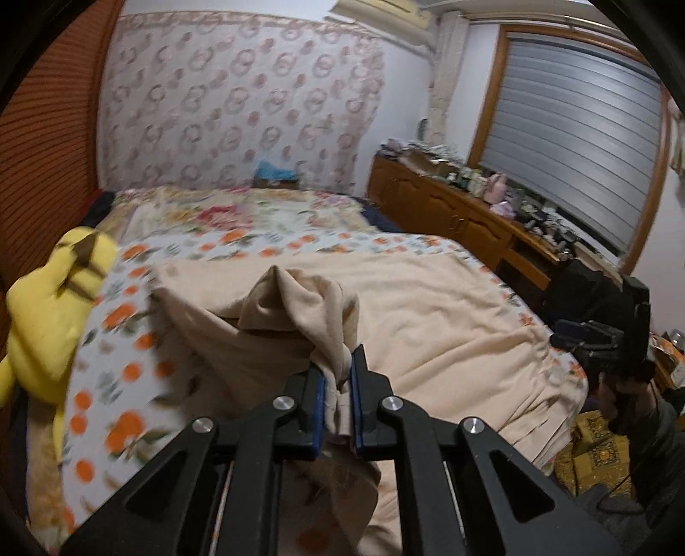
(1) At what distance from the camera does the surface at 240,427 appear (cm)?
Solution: 6.5
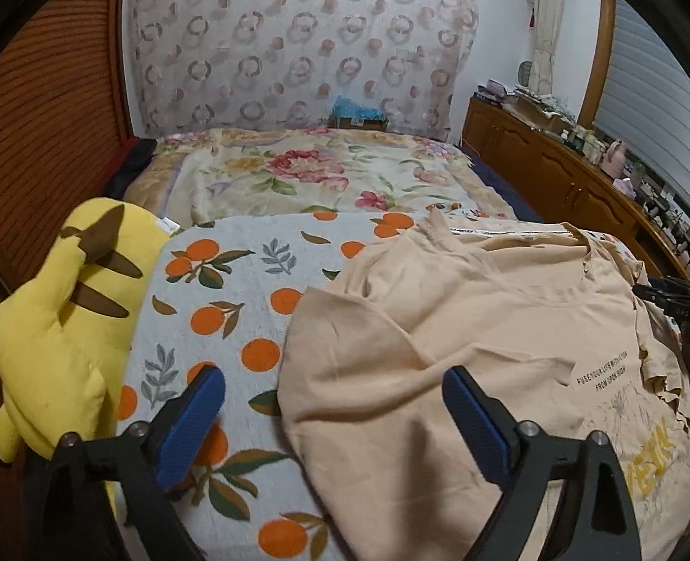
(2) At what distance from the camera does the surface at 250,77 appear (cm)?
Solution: 138.6
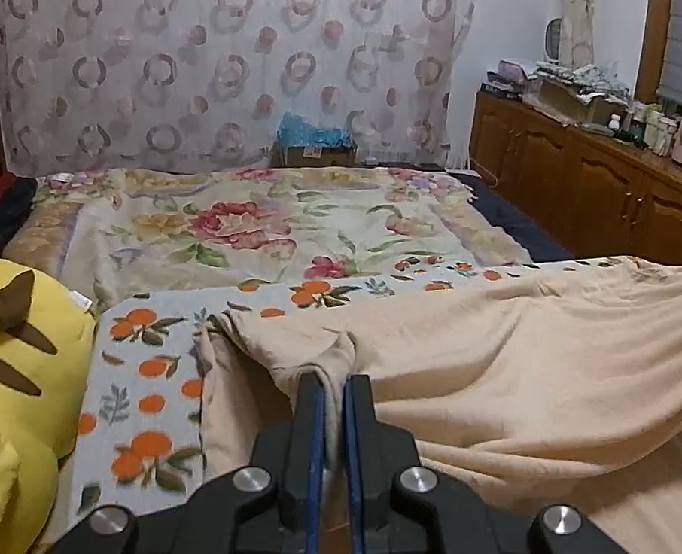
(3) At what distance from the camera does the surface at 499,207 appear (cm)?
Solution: 142.7
